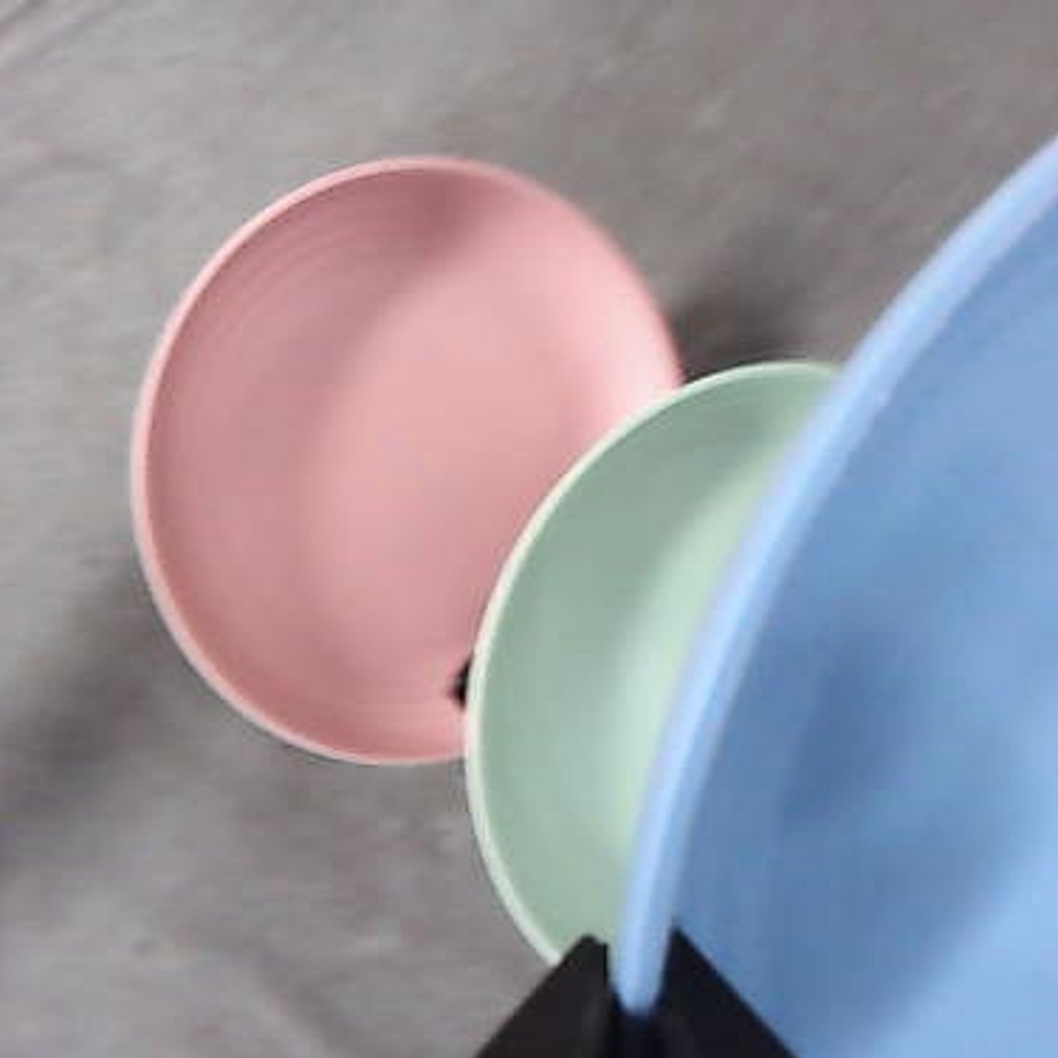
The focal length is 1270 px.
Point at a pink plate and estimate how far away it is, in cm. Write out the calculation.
Pixel: (413, 339)
Edges: (220, 695), (523, 179)
Size in pixels = √((523 - 220)² + (695 - 179)²) = 598 px
Real size ≈ 20.0 cm
Depth = focal length · real size / size in pixels = 1270 · 20.0 / 598 = 42.5 cm
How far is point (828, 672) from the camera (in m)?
0.137
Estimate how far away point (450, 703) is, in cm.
45.3
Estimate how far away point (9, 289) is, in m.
0.634
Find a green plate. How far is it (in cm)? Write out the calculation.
Pixel: (613, 571)
Edges: (501, 896), (704, 379)
Size in pixels = √((704 - 501)² + (896 - 379)²) = 555 px
Real size ≈ 15.1 cm
Depth = focal length · real size / size in pixels = 1270 · 15.1 / 555 = 34.6 cm
